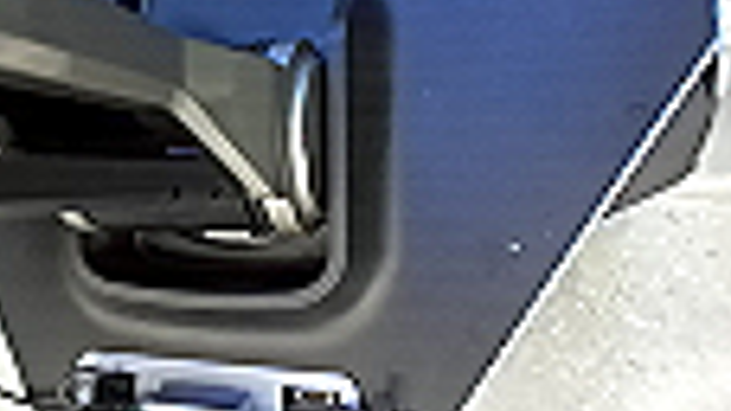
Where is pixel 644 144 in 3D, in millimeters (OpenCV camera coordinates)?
(164, -37, 363)

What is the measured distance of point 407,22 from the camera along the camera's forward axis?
379 millimetres

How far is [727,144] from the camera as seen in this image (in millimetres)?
639

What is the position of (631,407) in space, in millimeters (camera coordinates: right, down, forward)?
(283, 217, 661)

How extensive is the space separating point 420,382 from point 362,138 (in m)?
0.16

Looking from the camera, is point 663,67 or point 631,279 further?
point 631,279

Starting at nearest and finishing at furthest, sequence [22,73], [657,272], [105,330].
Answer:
1. [22,73]
2. [105,330]
3. [657,272]

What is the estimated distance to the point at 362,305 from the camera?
37.6cm

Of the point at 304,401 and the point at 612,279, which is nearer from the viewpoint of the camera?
the point at 304,401

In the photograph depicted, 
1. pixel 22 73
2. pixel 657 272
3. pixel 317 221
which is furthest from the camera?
pixel 657 272

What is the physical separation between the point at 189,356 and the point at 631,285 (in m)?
0.49

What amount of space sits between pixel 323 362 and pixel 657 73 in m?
0.27

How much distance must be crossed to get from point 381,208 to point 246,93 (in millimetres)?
131

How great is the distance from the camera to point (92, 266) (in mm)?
409

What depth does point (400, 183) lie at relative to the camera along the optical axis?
0.38 metres

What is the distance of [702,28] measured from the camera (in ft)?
1.18

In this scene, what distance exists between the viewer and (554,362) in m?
0.68

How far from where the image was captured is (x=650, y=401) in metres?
0.66

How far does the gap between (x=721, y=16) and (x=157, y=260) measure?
1.291 feet

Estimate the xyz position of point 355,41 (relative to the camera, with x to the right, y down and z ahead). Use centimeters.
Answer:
(-0.7, -10.8, 38.0)

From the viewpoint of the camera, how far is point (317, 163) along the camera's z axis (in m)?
0.33

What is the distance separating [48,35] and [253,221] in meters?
0.17

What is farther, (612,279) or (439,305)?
(612,279)
